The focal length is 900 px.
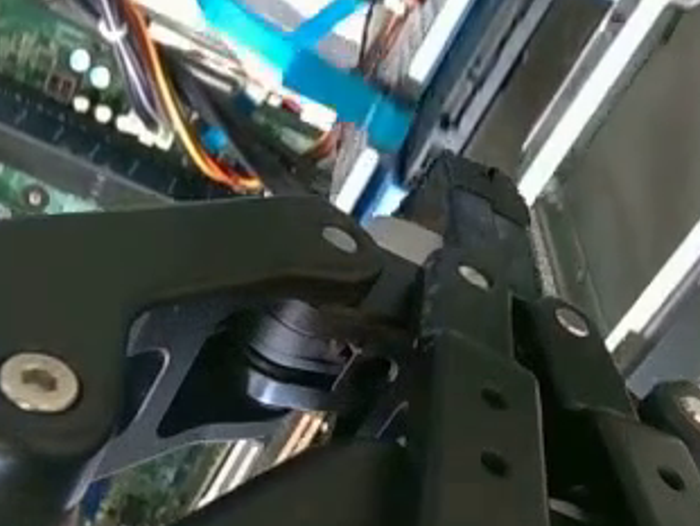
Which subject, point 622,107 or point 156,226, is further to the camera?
point 622,107

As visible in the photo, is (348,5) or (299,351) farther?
(348,5)

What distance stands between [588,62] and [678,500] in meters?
0.139

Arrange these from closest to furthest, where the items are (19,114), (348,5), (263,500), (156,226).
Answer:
(263,500) < (156,226) < (348,5) < (19,114)

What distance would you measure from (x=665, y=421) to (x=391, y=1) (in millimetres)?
196

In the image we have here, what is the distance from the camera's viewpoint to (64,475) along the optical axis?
0.073 m

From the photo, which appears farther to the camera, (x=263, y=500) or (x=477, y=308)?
(x=477, y=308)

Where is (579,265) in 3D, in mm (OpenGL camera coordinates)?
(85, -1, -327)

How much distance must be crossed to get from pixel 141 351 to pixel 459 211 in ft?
0.238

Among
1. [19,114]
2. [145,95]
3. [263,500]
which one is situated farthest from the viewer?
[19,114]

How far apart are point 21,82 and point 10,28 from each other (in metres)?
0.022

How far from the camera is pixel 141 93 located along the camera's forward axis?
12.28 inches

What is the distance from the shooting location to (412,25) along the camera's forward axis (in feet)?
0.828

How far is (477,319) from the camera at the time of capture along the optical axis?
0.119 meters

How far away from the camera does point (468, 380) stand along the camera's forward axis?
0.314ft

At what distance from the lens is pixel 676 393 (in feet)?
0.399

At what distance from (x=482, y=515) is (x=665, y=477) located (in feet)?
0.104

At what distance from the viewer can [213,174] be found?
1.120 feet

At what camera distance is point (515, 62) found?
0.694ft

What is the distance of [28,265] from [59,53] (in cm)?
29.6

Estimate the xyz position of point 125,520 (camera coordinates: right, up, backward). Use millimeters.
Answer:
(-116, -134, -473)

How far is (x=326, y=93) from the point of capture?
0.171 m

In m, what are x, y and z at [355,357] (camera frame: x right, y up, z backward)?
(0.001, -0.012, -0.115)
